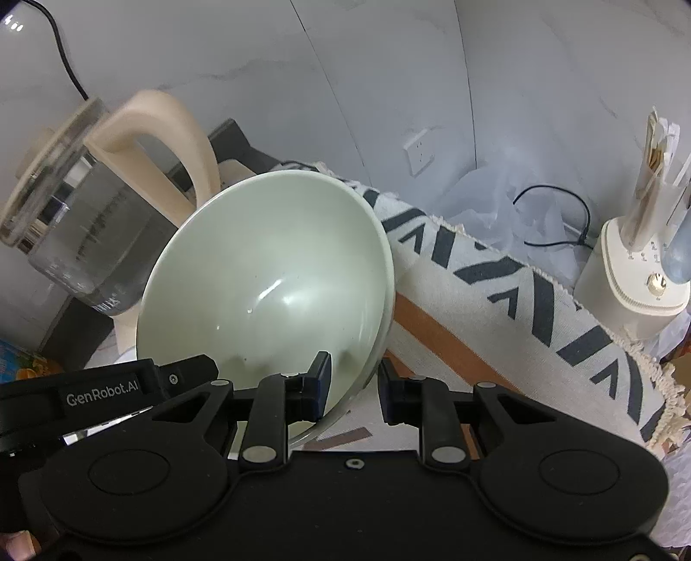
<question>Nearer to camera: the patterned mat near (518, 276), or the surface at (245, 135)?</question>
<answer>The patterned mat near (518, 276)</answer>
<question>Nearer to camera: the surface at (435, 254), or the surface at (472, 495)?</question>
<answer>The surface at (472, 495)</answer>
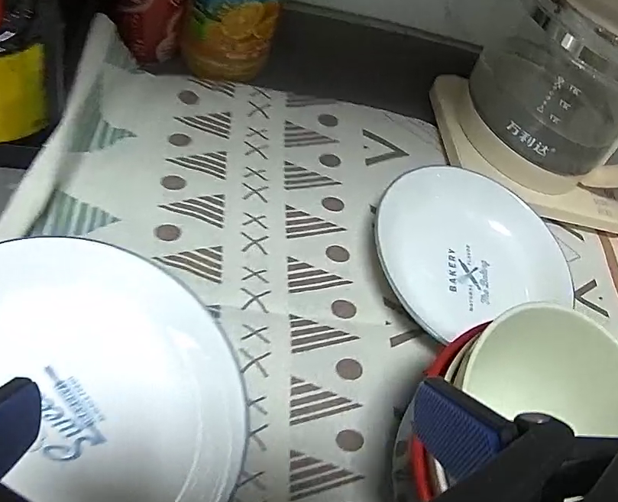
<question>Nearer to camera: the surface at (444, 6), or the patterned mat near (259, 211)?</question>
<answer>The patterned mat near (259, 211)</answer>
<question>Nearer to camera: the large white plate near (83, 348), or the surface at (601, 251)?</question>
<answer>The large white plate near (83, 348)</answer>
